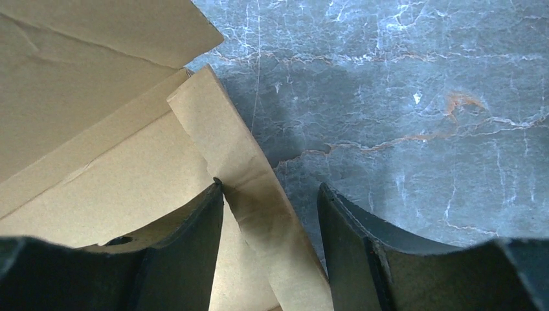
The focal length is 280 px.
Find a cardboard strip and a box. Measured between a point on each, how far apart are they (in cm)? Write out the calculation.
Cardboard strip: pixel (271, 229), depth ≈ 13.7 cm
Box: pixel (124, 129), depth ≈ 15.5 cm
Gap in the image plane ≈ 9.6 cm
Depth gap = 15.5 - 13.7 = 1.8 cm
Straight-line distance = sqrt(gap in the image plane^2 + depth gap^2) = sqrt(9.6^2 + 1.8^2) = 9.8 cm
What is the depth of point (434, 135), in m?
0.142
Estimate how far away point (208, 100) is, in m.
0.139
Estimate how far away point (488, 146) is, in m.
0.139
